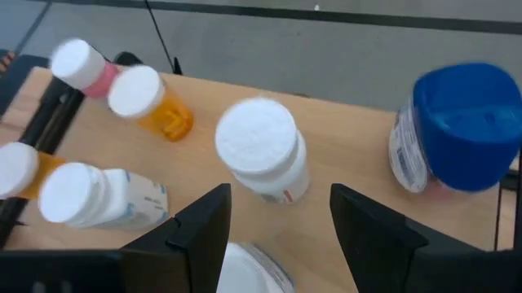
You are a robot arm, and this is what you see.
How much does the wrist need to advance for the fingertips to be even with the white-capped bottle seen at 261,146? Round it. Something like 3 centimeters.
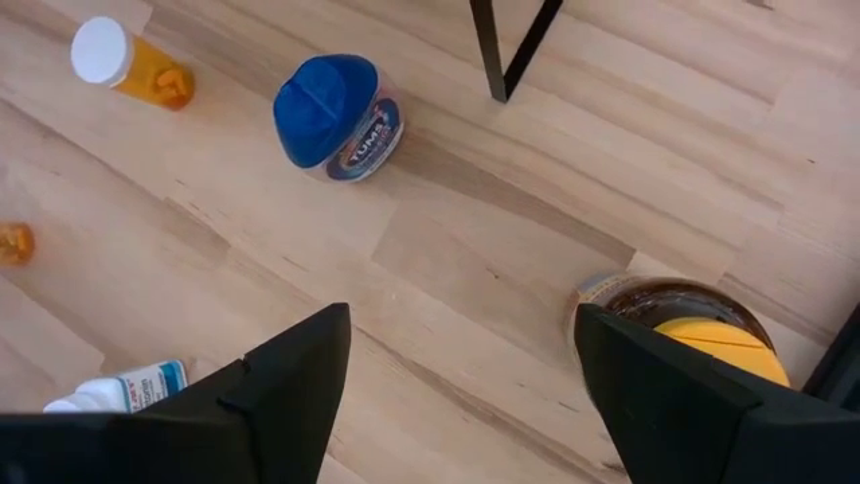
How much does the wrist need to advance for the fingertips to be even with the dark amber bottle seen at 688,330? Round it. Something like 3 centimeters.
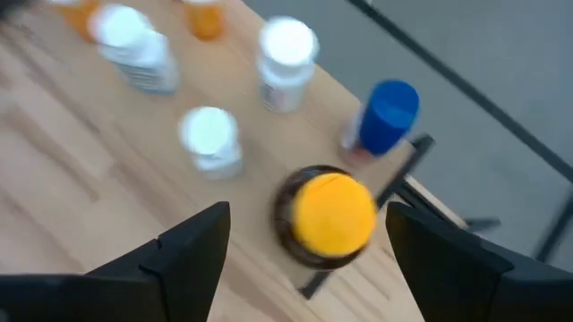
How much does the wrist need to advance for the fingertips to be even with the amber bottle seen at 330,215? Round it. Something like 5 centimeters.
